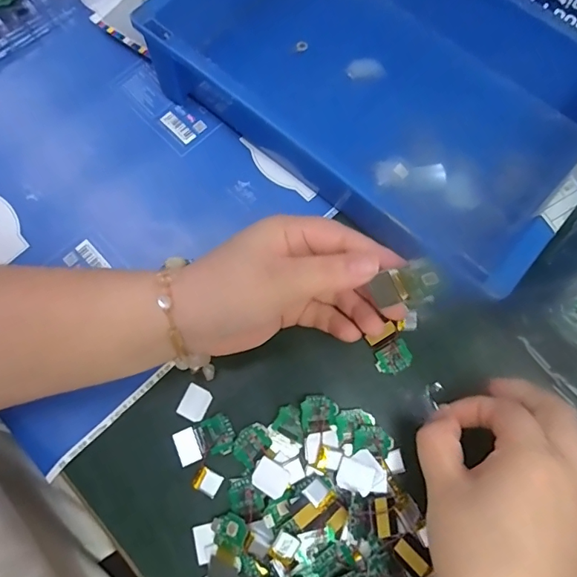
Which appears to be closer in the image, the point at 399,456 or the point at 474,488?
the point at 474,488

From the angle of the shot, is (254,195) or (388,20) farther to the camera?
(388,20)

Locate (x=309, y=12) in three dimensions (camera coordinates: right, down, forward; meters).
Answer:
(0.017, -0.238, 0.393)

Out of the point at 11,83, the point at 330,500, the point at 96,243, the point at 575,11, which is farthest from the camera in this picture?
the point at 575,11

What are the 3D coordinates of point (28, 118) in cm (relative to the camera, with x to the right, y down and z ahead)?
(-21.0, -13.7, 36.5)

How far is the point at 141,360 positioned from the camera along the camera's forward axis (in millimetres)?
276

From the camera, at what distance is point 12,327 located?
0.250m

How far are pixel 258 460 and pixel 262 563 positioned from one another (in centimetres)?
6.1

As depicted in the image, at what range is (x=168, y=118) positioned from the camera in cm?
36.5

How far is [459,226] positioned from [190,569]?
0.942ft

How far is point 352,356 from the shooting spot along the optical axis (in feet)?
1.063

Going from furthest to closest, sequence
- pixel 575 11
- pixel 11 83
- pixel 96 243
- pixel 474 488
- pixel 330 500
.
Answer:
pixel 575 11
pixel 11 83
pixel 96 243
pixel 330 500
pixel 474 488

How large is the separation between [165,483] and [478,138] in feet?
1.138

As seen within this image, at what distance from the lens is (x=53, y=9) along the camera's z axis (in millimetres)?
385

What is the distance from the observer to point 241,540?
0.936 feet

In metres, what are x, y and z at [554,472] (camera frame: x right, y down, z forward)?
(0.126, 0.087, 0.226)

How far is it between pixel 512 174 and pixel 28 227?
0.374 m

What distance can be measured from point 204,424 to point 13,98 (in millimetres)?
306

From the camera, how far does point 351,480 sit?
297 mm

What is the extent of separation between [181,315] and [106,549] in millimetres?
206

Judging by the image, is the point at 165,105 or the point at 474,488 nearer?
the point at 474,488

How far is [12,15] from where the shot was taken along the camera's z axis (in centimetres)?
37.8

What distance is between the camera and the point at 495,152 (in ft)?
1.220
